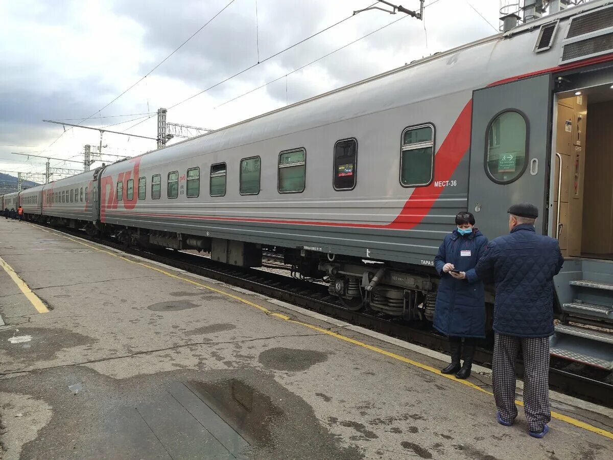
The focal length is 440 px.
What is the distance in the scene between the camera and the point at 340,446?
3.08 meters

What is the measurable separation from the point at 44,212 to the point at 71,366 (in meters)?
33.6

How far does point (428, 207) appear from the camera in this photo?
5.35 m

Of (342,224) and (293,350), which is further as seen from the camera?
(342,224)

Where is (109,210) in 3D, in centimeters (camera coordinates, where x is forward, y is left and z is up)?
(1778, 792, 77)

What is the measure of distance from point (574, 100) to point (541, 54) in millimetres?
696

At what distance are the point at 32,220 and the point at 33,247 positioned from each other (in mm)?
32721

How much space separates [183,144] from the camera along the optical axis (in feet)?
39.7

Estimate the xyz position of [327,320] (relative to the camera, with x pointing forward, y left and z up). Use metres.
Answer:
(6.48, -0.31, -1.32)

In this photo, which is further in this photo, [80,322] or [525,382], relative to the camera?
[80,322]

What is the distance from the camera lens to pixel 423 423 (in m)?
3.44

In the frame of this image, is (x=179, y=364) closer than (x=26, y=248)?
Yes

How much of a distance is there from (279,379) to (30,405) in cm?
206

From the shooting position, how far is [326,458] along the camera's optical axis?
115 inches

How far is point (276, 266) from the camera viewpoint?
11.1 meters

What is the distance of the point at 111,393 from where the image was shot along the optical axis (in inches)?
150

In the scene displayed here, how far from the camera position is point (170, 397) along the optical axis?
376 cm

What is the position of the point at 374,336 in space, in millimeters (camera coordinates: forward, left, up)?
(5723, -874, -1375)

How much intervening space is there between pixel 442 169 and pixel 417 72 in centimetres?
145

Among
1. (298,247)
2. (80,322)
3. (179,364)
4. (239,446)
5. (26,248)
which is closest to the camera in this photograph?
(239,446)

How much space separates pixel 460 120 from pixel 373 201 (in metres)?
1.57

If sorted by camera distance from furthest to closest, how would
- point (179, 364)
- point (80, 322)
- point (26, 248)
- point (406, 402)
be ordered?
1. point (26, 248)
2. point (80, 322)
3. point (179, 364)
4. point (406, 402)

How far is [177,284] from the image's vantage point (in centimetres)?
908
